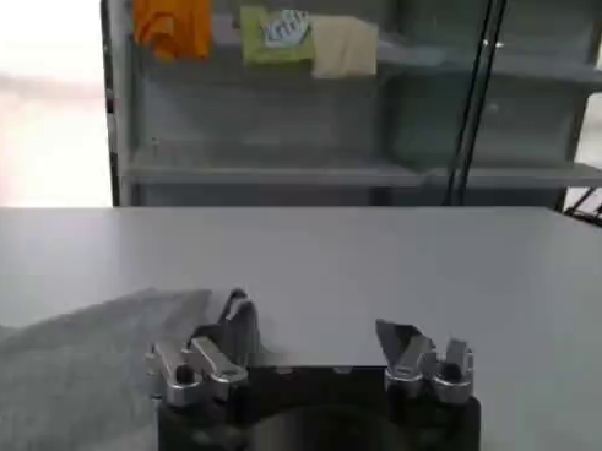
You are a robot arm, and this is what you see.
Depth reading at the spot at pixel <437, 343>, in centimeters?
Answer: 32.5 cm.
What's the z-distance of the spot at pixel <543, 18> from the camera, in centimeters?
Answer: 158.3 cm.
How far does the camera sit from the spot at pixel <516, 221>, in centimeters?
Answer: 68.2 cm.
